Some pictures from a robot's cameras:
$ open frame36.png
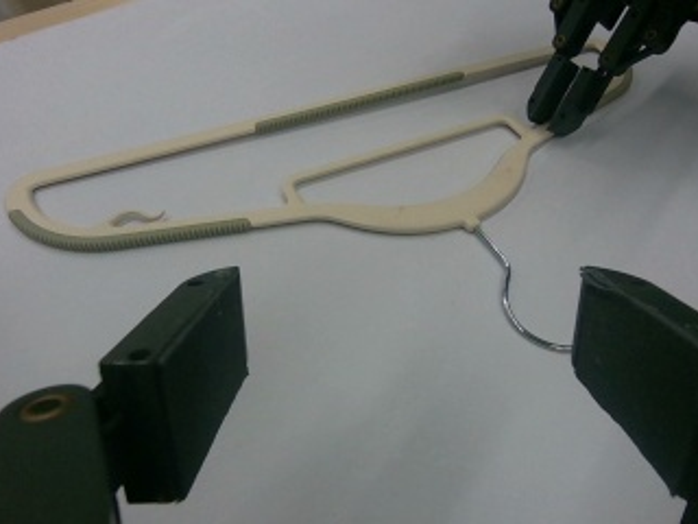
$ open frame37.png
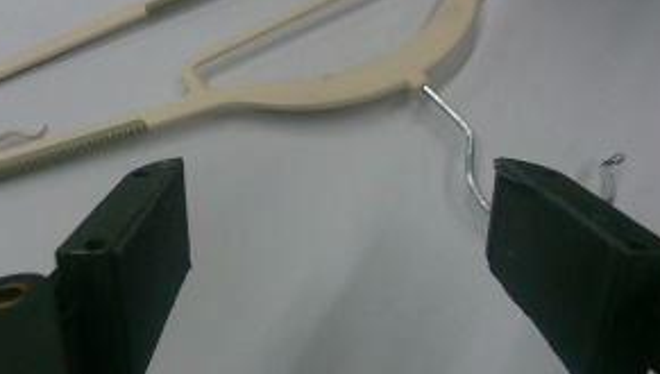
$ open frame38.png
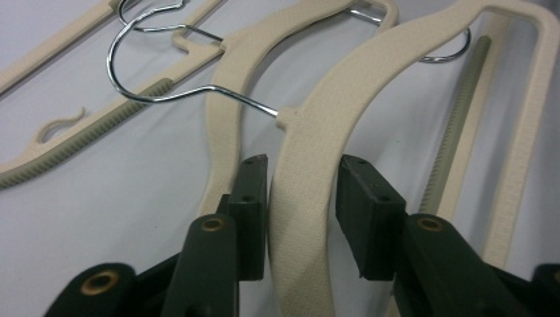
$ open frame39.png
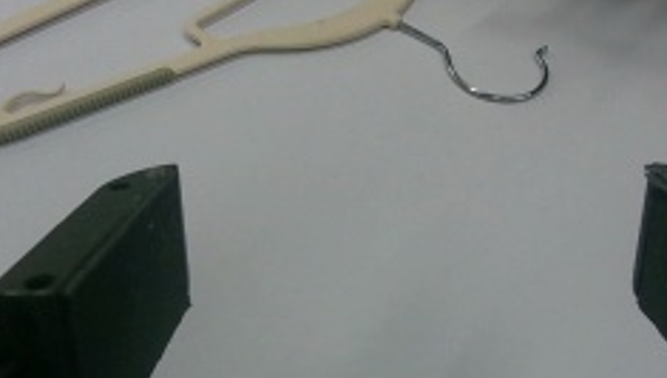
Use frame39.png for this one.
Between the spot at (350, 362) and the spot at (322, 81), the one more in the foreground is the spot at (350, 362).
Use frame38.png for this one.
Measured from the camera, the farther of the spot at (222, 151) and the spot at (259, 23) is the spot at (259, 23).
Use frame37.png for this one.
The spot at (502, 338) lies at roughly 157 mm from the camera.
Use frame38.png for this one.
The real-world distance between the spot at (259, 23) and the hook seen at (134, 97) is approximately 83 mm.
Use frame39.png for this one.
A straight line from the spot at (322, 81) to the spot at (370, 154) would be 48 mm long.
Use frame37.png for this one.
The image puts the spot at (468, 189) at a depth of 186 mm.
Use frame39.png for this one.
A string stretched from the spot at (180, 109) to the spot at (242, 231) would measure 70 mm.
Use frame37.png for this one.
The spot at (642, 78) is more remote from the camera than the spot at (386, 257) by 42 mm.
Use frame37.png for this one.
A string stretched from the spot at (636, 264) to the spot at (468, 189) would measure 116 mm.
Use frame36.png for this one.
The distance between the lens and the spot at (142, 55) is 352 mm.
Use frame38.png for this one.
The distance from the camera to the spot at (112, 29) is 176 mm.
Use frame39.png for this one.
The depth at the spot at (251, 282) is 207 mm.
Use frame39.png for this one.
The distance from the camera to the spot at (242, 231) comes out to 220 mm.
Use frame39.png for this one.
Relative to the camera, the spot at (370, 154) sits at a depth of 246 mm.
